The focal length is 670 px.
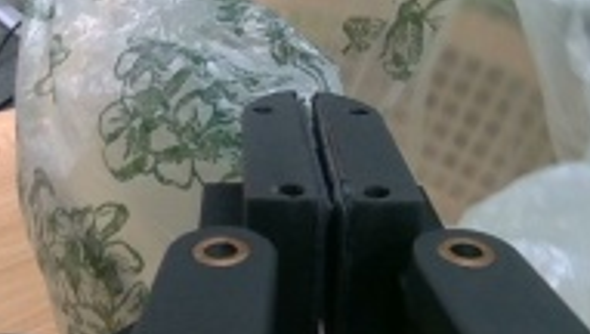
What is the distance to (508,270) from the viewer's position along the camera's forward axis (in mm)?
76

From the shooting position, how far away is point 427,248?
0.259 feet

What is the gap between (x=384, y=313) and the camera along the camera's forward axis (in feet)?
0.294

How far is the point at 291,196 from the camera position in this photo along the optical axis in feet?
0.291

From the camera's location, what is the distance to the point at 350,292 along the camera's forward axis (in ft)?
0.291

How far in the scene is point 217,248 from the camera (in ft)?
0.248

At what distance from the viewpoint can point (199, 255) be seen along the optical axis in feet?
0.243

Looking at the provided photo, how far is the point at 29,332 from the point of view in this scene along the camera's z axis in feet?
1.359
